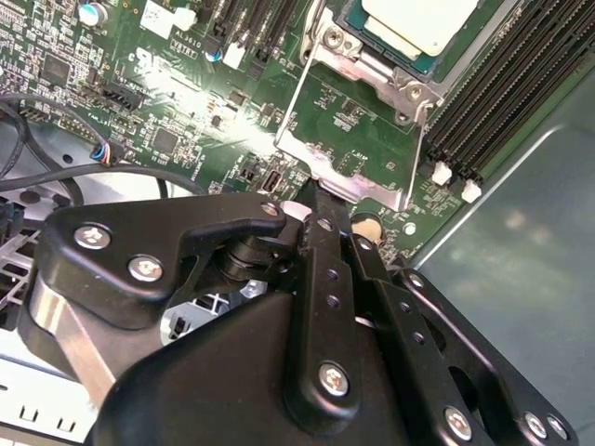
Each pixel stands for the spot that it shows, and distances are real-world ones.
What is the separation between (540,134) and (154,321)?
0.199m

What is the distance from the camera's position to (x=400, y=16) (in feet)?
0.508

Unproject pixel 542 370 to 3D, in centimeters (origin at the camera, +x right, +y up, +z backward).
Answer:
(18.9, -11.4, -28.0)

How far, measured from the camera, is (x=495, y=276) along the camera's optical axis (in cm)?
22.7

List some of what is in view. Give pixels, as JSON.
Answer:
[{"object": "cpu cover", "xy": [310, 158]}]

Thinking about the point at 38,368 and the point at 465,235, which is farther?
the point at 465,235

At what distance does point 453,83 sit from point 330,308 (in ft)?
0.474

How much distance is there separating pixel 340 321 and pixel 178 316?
101mm

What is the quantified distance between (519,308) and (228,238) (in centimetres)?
22.7

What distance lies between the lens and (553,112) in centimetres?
18.2

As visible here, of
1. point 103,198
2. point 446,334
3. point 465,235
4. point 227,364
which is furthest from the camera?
point 103,198

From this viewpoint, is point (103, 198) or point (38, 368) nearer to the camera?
point (38, 368)

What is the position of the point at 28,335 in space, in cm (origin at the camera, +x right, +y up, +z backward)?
(-5.6, -2.4, -7.6)

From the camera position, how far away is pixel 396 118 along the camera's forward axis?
0.607ft

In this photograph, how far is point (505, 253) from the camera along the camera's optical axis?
21.4 cm

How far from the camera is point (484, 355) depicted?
96mm

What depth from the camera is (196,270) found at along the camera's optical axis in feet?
0.319

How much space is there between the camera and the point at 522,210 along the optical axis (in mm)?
193
